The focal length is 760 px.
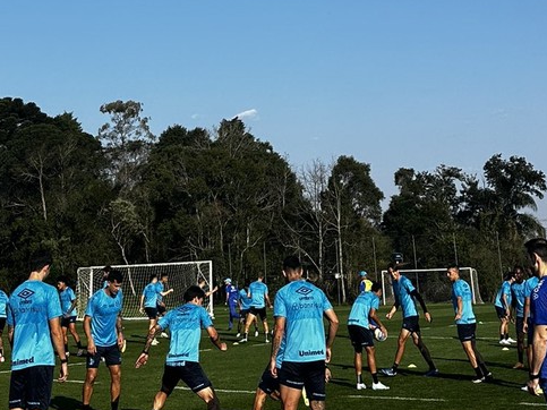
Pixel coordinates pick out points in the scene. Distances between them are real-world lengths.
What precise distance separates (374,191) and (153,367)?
61.5 meters

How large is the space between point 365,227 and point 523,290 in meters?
58.1

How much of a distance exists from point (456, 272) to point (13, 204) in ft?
204

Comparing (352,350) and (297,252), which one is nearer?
(352,350)

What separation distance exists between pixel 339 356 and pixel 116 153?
62.1 meters

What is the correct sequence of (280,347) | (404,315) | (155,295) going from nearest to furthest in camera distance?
(280,347), (404,315), (155,295)

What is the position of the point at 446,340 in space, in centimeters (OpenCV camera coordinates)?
(583, 459, 2595)

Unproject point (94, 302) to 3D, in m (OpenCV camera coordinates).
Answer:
(-2.84, 1.55, 11.84)

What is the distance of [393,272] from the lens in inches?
594

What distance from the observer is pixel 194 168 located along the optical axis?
2772 inches

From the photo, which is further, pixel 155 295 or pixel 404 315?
pixel 155 295

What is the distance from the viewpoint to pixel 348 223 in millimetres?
75033

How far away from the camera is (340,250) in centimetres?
7311

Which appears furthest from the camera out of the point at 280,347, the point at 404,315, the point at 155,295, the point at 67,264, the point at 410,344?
the point at 67,264

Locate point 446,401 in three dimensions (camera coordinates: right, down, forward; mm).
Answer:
(2890, 3294, 12808)

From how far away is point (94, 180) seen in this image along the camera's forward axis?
70.8 metres

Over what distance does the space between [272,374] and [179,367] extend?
1269 mm

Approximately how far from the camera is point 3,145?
3006 inches

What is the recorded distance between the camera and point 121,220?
66918 mm

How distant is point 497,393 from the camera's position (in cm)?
1362

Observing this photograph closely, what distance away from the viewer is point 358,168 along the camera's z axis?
78169 millimetres

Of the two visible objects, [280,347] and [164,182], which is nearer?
[280,347]

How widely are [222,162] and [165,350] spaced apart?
4728cm
